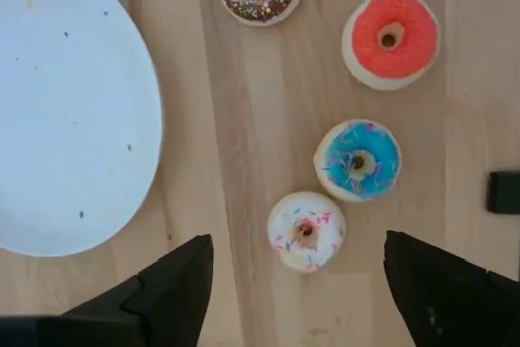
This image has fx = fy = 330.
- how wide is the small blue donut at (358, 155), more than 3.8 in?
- No
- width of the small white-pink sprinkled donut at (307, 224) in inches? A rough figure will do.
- 2 in
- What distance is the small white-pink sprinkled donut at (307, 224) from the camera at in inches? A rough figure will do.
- 8 in
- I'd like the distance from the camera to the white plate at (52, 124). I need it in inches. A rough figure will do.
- 9 in
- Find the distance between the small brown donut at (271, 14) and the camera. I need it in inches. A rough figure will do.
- 7 in
